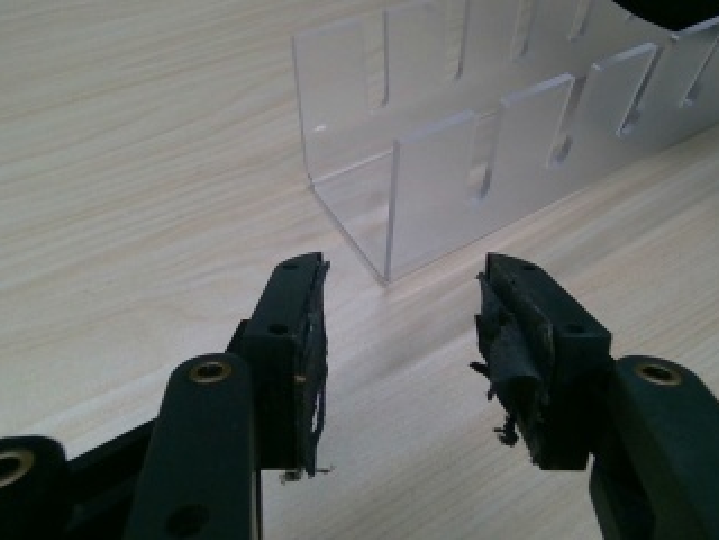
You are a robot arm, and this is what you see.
Query: Give the pixel coordinates of a rack.
Result: column 450, row 145
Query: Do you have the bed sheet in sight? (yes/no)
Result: No
